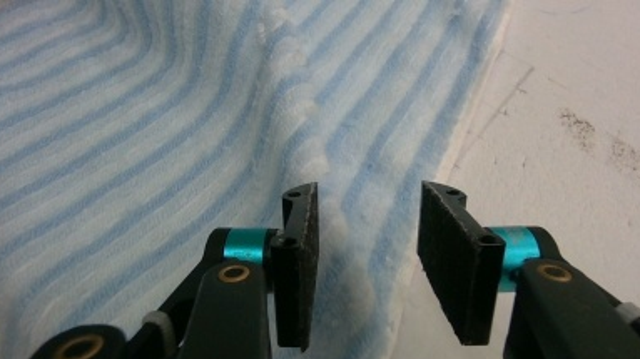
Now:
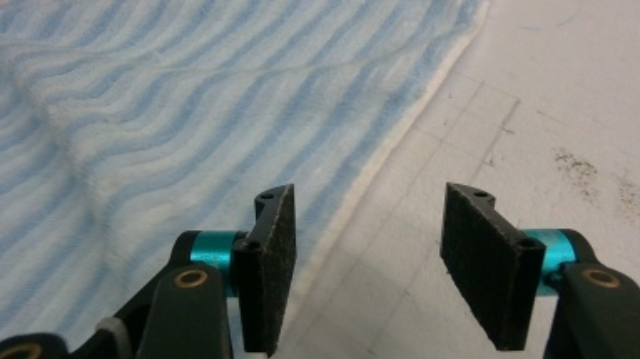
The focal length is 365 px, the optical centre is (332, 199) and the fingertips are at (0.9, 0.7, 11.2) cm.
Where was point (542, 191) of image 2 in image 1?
[547, 138]
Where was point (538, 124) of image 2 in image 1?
[548, 88]
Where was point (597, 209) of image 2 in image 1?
[591, 157]
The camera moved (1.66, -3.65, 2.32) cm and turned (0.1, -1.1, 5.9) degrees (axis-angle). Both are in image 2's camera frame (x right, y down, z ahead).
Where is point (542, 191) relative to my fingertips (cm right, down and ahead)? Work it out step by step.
In image 1: (547, 138)
Lens distortion: small
Corrected for the turn = (547, 138) rotated by (-0.1, 1.1, -5.9) degrees = (549, 116)
Disparity in y = 116 - 191 = -75 px
Pixels from centre = 116 - 199 = -83 px
Depth = (focal length · move down - pixels from centre · move ahead) / disparity = (365 · (-3.65) - (-83) · 2.32) / (-75) = (-1332.25 - (-192.56)) / (-75) = -1139.69 / (-75) = 15.2 cm
Right of the camera = (x - centre x) · depth / focal length = (542 - 332) · 15.2 / 365 = 8.7 cm
Down from the camera = (y - centre y) · depth / focal length = (191 - 199) · 15.2 / 365 = -0.3 cm
From the fingertips = (right, down, depth) - fingertips = (8.7, -0.3, 15.2) - (0.9, 0.7, 11.2) = (7.8, -1.0, 4.0) cm
If I closed now, would that point be between the fingertips? no
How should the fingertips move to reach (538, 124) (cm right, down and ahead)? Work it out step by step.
In image 1: (548, 88)
Lens distortion: small
Corrected for the turn = (548, 88) rotated by (-0.1, 1.1, -5.9) degrees = (545, 65)
Disparity in y = 65 - 124 = -59 px
Pixels from centre = 65 - 199 = -134 px
Depth = (focal length · move down - pixels from centre · move ahead) / disparity = (365 · (-3.65) - (-134) · 2.32) / (-59) = (-1332.25 - (-310.88)) / (-59) = -1021.37 / (-59) = 17.3 cm
Right of the camera = (x - centre x) · depth / focal length = (538 - 332) · 17.3 / 365 = 9.8 cm
Down from the camera = (y - centre y) · depth / focal length = (124 - 199) · 17.3 / 365 = -3.6 cm
From the fingertips = (right, down, depth) - fingertips = (9.8, -3.6, 17.3) - (0.9, 0.7, 11.2) = (8.9, -4.3, 6.1) cm
If I closed now, would that point be between the fingertips? no
